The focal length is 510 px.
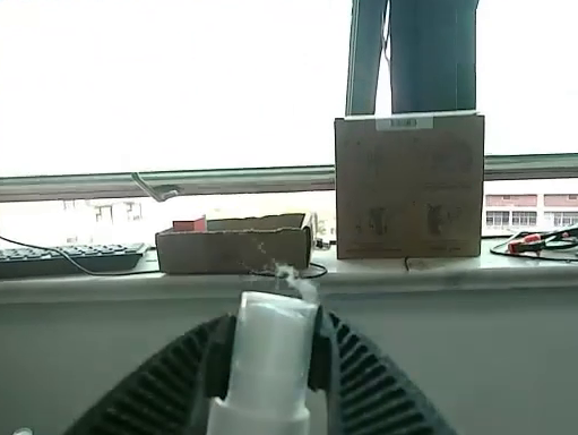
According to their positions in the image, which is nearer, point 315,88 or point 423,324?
point 423,324

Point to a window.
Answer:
(140, 68)

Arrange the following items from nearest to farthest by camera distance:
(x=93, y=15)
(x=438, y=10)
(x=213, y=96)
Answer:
(x=438, y=10) < (x=93, y=15) < (x=213, y=96)

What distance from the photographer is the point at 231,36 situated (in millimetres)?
860

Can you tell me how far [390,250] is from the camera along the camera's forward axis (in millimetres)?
649

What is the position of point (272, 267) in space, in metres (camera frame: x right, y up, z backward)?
(-0.020, -0.059, -0.593)

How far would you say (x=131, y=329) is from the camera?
24.97 inches

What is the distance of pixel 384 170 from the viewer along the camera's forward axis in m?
0.634

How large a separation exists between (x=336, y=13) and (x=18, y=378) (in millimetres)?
706

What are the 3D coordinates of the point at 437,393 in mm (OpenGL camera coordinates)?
(186, -221, -638)

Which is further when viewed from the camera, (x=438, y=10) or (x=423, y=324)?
(x=438, y=10)

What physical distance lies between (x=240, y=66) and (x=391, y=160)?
1.271 feet

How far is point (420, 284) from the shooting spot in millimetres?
605

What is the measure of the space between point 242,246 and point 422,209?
23.0 cm

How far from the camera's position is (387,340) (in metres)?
0.628

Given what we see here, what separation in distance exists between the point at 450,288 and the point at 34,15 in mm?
786

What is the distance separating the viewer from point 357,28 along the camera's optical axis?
833 mm

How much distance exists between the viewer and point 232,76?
909 mm
